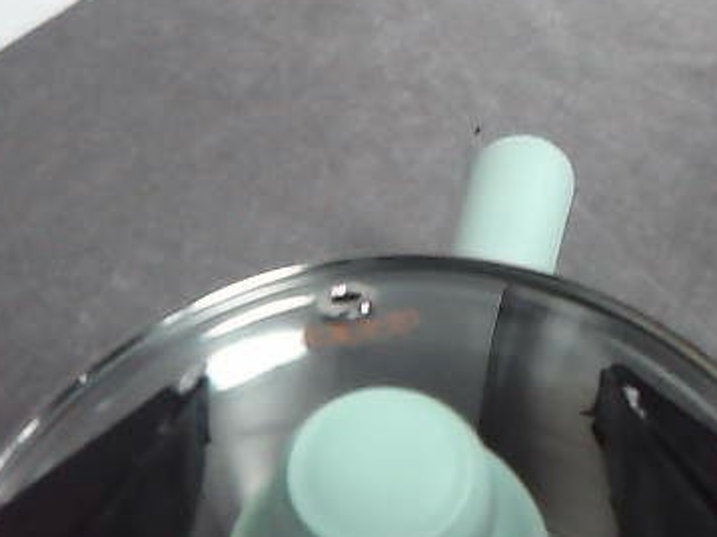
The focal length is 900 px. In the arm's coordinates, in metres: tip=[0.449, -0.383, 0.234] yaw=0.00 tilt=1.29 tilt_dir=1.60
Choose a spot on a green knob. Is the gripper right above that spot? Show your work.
Green knob: at (388, 500)
Spot straight below the gripper: (416, 441)
Error right in the image ≈ -0.004 m
Error up in the image ≈ -0.008 m
Image right, in the arm's axes = (cos(yaw), sin(yaw)) = (cos(0.00), sin(0.00)) = (1.000, 0.000)
Image up, in the arm's axes = (-sin(yaw), cos(yaw)) = (0.000, 1.000)
Move = error right × image right + error up × image up = -0.004 × (1.000, 0.000) + (-0.008) × (0.000, 1.000) = (-0.004, -0.008) m
Target = tip + move = (0.449, -0.383) + (-0.004, -0.008) = (0.445, -0.391) m
Length of the move = √((-0.004)² + (-0.008)²) = 0.009 m
Lined up (within 0.02 m)? 0.009 < 0.02, so yes
